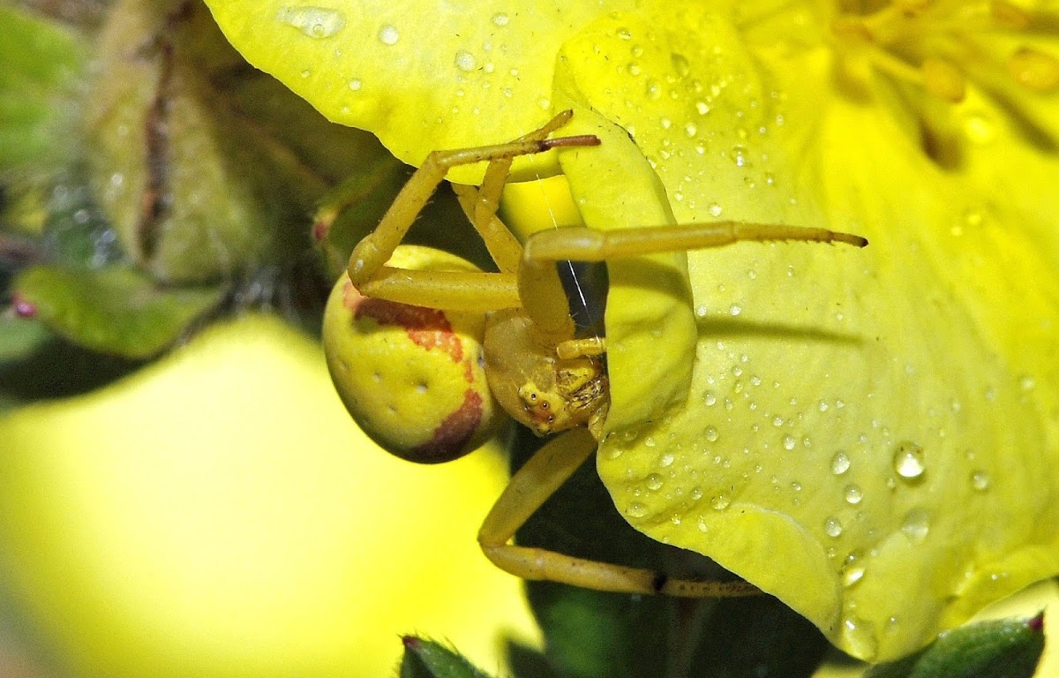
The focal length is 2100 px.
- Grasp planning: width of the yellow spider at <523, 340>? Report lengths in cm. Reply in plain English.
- Probably around 1.4 centimeters.
